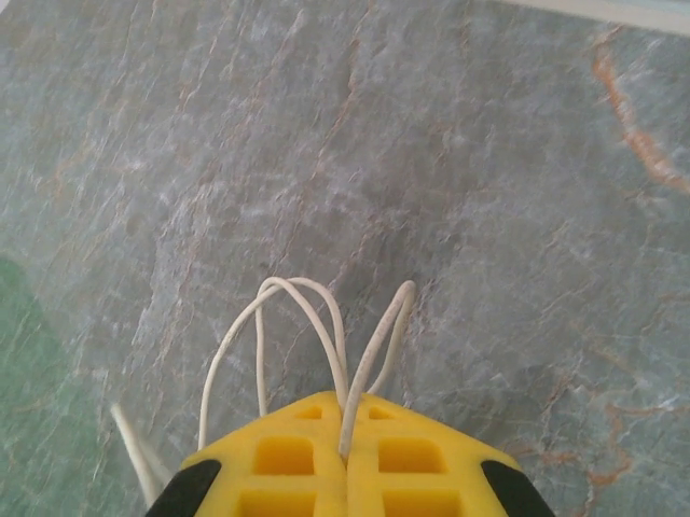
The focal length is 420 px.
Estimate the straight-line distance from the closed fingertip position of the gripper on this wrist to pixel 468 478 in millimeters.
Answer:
38

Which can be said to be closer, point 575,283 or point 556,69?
point 575,283

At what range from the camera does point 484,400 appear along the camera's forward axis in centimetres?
15.2

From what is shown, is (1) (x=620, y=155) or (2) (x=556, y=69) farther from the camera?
(2) (x=556, y=69)

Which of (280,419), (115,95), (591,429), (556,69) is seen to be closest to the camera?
(280,419)

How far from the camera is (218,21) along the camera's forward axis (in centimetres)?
28.3

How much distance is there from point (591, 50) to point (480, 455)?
180 millimetres

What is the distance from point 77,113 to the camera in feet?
1.041

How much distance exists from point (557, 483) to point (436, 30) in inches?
7.97

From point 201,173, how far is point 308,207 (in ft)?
0.261

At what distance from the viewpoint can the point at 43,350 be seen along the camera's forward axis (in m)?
0.253

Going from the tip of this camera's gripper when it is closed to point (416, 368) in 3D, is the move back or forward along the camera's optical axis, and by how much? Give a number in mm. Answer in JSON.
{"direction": "forward", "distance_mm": 72}

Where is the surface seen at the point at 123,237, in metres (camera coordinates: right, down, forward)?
(-0.137, -0.011, 0.254)

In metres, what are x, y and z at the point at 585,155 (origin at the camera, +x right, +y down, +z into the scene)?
(0.093, -0.039, 0.164)

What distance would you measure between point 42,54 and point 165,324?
31.2 cm

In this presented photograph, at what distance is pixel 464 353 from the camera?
16.0 cm

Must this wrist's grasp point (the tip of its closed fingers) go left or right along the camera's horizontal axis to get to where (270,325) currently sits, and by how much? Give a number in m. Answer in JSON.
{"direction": "left", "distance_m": 0.037}

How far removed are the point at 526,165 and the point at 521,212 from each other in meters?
0.021

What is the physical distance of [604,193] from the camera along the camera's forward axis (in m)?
0.157

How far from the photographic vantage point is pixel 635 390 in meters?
0.136

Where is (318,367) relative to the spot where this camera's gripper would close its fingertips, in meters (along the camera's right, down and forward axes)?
(-0.014, 0.013, 0.088)

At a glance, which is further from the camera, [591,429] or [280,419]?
[591,429]

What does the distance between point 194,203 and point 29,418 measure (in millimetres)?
156

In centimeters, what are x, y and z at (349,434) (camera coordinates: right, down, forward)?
(0.0, 3.1, 7.1)

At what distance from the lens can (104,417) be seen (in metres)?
0.219

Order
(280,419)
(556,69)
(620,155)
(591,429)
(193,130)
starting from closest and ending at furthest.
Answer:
1. (280,419)
2. (591,429)
3. (620,155)
4. (556,69)
5. (193,130)

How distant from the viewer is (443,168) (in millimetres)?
186
